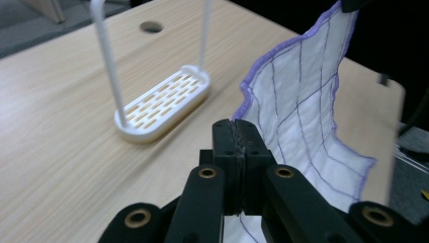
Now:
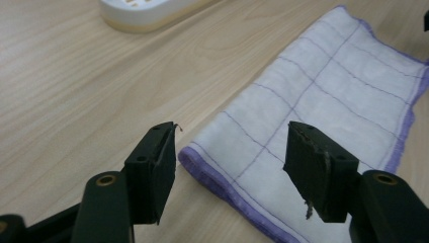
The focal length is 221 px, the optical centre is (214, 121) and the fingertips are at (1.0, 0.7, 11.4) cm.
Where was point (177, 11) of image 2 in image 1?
[171, 123]
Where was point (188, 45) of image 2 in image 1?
[180, 148]
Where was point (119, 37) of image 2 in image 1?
[132, 149]
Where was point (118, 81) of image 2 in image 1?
[135, 186]
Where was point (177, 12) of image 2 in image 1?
[171, 124]
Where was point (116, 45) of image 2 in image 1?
[131, 155]
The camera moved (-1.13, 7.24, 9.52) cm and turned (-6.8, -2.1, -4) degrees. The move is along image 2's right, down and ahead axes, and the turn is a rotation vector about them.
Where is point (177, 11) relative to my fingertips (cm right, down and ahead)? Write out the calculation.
Same point in image 1: (171, 123)
Lens distortion: small
Without the rotation = (171, 123) rotated by (6.8, 2.1, 4) degrees = (180, 94)
Parallax in y = 94 − 11 = 83 px
Pixels from centre = 94 − 121 = -27 px
Depth = (focal length × move down − pixels from centre × move ahead) / parallax = (221 × 7.24 − (-27) × 9.52) / 83 = (1600.04 − (-257.04)) / 83 = 1857.08 / 83 = 22.4 cm
Right of the camera ≈ -3.8 cm
Down from the camera ≈ -11.3 cm
Offset = (right, down, depth) − fingertips = (-3.8, -11.3, 22.4) − (1.0, 0.7, 11.4) = (-4.8, -12.0, 11.0) cm
Is that point where the fingertips would close? no
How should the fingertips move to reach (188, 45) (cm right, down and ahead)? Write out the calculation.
Same point in image 1: (180, 148)
Lens distortion: small
Without the rotation = (180, 148) rotated by (6.8, 2.1, 4) degrees = (188, 119)
Parallax in y = 119 − 45 = 74 px
Pixels from centre = 119 − 121 = -2 px
Depth = (focal length × move down − pixels from centre × move ahead) / parallax = (221 × 7.24 − (-2) × 9.52) / 74 = (1600.04 − (-19.04)) / 74 = 1619.08 / 74 = 21.9 cm
Right of the camera = (x − centre x) × depth / focal length = (188 − 214) × 21.9 / 221 = -2.6 cm
Down from the camera = (y − centre y) × depth / focal length = (45 − 121) × 21.9 / 221 = -7.5 cm
Offset = (right, down, depth) − fingertips = (-2.6, -7.5, 21.9) − (1.0, 0.7, 11.4) = (-3.6, -8.2, 10.5) cm
Is that point where the fingertips would close? no
